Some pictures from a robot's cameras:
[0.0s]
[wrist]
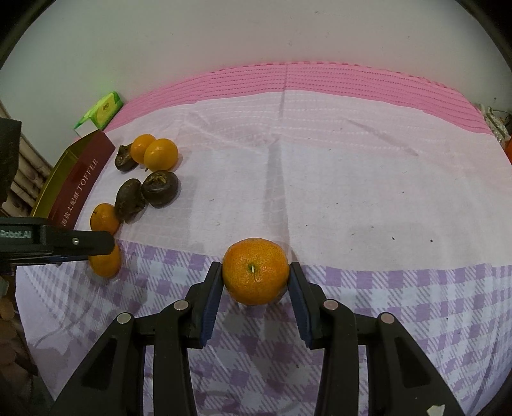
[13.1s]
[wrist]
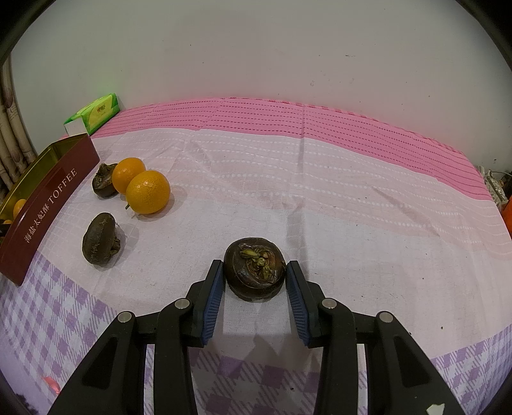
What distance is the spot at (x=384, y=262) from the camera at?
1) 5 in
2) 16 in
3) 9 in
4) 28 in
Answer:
1
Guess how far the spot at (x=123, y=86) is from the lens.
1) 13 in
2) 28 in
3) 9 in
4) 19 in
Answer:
1
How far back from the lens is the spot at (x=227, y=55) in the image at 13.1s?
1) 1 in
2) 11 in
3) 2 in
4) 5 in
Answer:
2
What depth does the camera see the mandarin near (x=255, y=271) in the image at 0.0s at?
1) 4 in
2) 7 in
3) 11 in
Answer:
1
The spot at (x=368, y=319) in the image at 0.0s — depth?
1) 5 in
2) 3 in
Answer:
2
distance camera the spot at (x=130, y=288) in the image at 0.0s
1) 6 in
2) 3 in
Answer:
1
